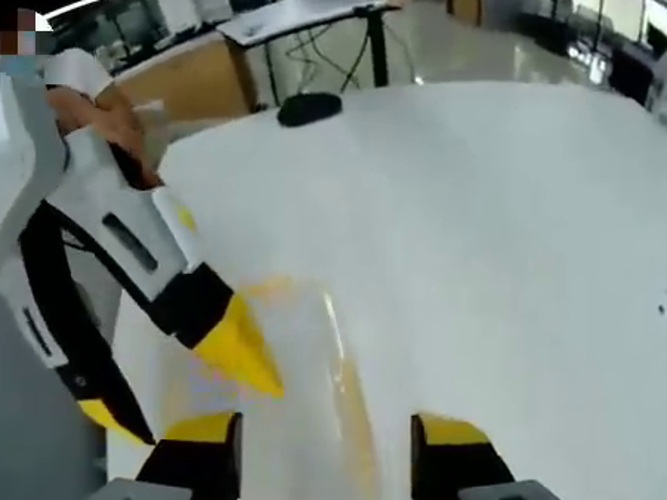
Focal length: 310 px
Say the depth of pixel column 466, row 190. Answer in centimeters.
The range from the camera to pixel column 466, row 190 is 31.9 centimeters.

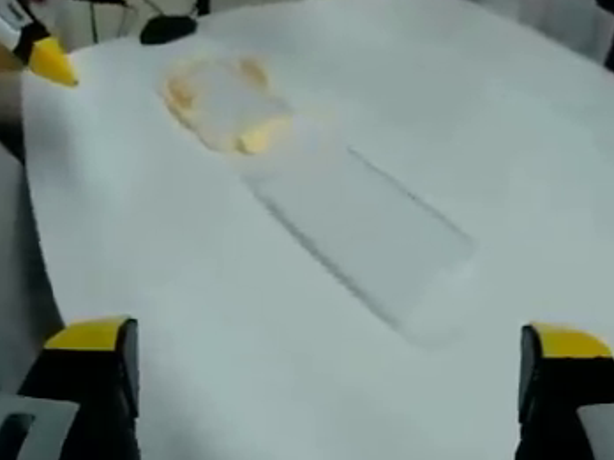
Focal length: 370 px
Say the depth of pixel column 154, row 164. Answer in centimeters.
The range from the camera to pixel column 154, row 164 is 32.4 centimeters.

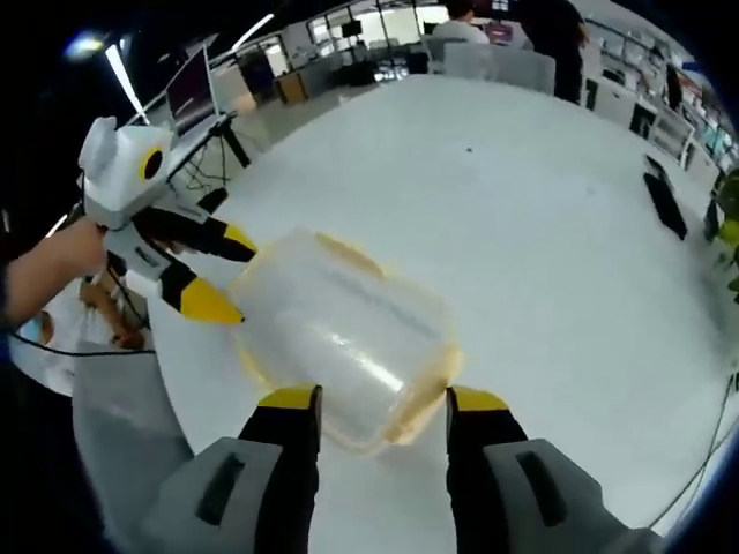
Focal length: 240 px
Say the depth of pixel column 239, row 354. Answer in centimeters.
The range from the camera to pixel column 239, row 354 is 23.3 centimeters.

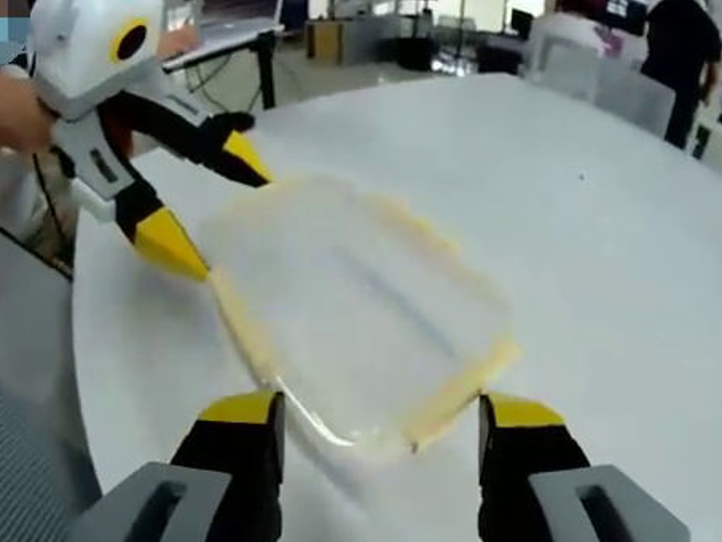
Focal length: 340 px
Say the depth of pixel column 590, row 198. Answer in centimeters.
The range from the camera to pixel column 590, row 198 is 34.1 centimeters.

